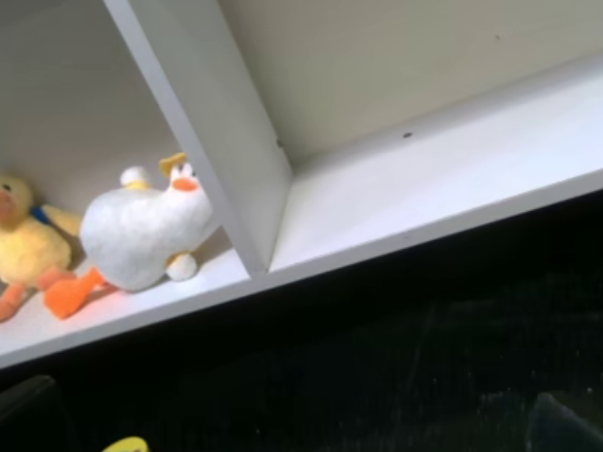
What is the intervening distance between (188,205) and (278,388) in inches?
5.85

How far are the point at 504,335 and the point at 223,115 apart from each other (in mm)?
242

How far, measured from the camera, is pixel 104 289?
40.8 centimetres

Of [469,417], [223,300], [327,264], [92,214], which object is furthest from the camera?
[92,214]

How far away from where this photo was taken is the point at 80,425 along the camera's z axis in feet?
1.399

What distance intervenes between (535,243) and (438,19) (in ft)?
0.679

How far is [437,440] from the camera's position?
279 mm

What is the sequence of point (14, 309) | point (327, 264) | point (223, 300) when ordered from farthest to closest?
point (14, 309) → point (223, 300) → point (327, 264)

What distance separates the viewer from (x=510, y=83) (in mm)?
453

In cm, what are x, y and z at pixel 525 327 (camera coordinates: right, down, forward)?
(14.7, 6.7, 32.4)

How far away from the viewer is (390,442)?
290 mm

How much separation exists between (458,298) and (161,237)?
0.732 ft

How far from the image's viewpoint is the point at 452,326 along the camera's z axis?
1.151 feet

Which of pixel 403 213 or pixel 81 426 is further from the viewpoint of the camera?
pixel 81 426

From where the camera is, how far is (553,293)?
1.114 ft

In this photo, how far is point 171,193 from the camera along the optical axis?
1.162ft

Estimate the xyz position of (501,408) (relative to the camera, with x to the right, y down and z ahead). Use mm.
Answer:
(114, 104, 281)

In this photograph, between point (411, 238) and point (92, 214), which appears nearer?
point (411, 238)

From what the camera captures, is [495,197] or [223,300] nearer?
[495,197]

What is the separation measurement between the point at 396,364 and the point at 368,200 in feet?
0.380

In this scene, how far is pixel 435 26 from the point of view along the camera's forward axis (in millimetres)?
436

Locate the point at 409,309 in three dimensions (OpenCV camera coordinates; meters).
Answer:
(0.084, 0.064, 0.385)

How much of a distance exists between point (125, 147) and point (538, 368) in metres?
0.384
